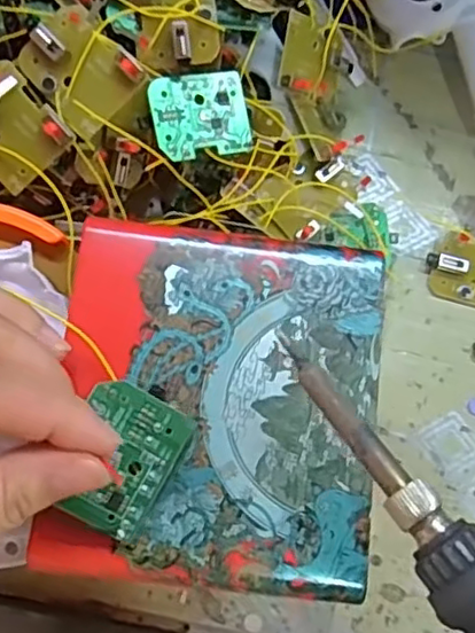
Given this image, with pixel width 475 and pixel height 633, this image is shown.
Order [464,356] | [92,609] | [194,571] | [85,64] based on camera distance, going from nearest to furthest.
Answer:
1. [194,571]
2. [85,64]
3. [92,609]
4. [464,356]

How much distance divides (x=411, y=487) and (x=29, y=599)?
7.69 inches

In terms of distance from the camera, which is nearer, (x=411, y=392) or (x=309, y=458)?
(x=309, y=458)

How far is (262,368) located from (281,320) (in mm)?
18

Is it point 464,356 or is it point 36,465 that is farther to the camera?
point 464,356

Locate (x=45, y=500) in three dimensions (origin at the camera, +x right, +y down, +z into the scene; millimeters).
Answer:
(-53, 51, 194)

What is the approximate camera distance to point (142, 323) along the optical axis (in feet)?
0.775

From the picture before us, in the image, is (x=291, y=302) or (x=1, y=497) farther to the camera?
(x=291, y=302)

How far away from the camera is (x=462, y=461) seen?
322mm

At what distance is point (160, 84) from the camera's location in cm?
27.8

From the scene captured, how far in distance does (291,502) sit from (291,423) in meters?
0.025

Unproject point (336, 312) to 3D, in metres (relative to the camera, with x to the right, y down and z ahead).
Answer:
(0.034, -0.001, 0.241)

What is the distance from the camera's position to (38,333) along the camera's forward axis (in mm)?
216

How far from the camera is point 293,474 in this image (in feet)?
0.748

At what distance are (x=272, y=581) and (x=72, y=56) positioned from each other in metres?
0.200

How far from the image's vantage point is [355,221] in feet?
1.078

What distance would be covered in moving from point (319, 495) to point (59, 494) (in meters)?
0.083

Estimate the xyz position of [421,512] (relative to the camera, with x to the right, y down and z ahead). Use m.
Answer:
(0.046, 0.049, 0.178)

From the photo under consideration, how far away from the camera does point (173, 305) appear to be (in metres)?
0.238

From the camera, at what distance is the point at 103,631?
380 millimetres

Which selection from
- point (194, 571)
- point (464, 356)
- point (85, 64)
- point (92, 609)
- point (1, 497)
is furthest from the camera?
point (464, 356)

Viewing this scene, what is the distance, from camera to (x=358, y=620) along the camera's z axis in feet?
1.008

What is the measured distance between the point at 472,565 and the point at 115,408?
0.364 feet
